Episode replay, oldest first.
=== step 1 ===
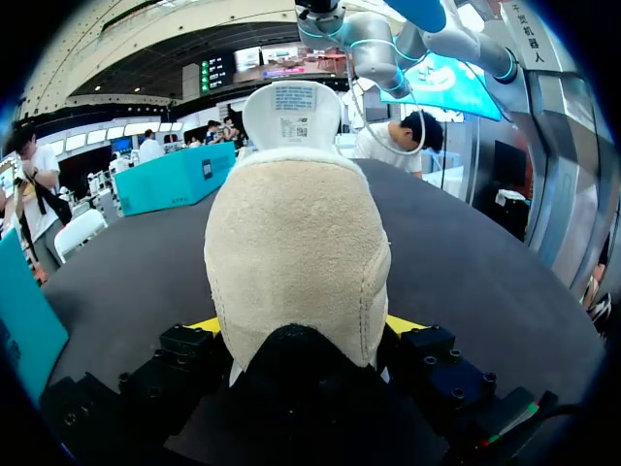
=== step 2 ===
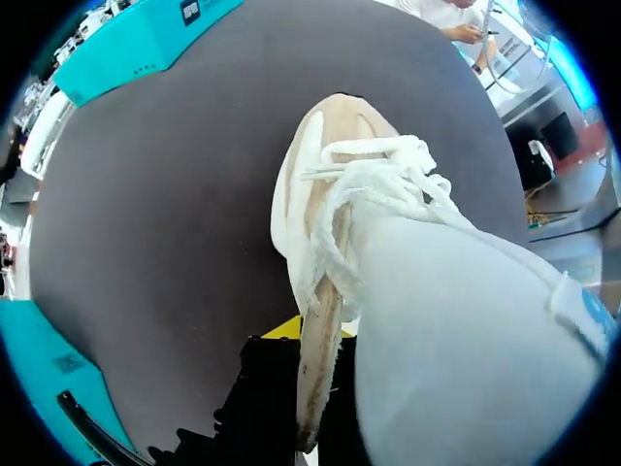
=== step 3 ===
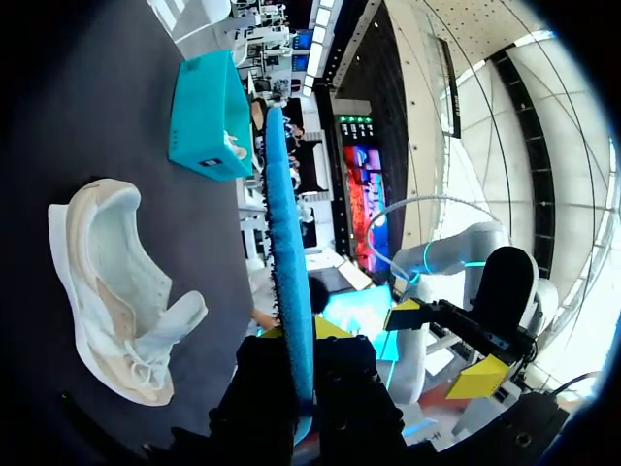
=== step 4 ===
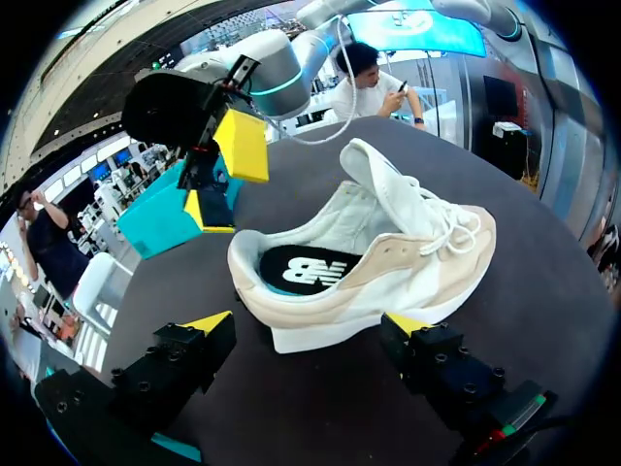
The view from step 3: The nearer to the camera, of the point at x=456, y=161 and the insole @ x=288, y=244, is the insole @ x=288, y=244.
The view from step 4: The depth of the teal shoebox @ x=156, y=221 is thirty-eight centimetres.
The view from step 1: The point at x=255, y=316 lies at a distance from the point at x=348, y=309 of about three centimetres.
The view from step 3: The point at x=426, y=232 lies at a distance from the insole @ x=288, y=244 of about six hundred seventeen centimetres.
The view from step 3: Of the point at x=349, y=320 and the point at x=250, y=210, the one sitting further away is the point at x=250, y=210.
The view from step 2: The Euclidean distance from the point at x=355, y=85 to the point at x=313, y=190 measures nineteen centimetres.
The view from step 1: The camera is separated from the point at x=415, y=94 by one hundred twelve centimetres.
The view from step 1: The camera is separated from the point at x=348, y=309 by seven centimetres.
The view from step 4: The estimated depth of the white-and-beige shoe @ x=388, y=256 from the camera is twelve centimetres.
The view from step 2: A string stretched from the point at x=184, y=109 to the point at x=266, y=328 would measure twenty-four centimetres.
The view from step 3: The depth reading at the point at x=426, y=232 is five hundred twenty-one centimetres.
